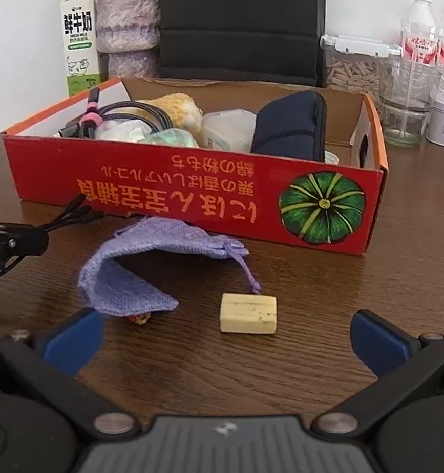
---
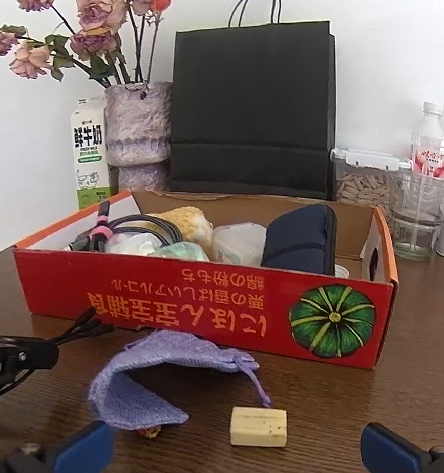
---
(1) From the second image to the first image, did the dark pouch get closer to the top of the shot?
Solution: Yes.
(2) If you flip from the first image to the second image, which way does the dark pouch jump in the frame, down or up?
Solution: Down.
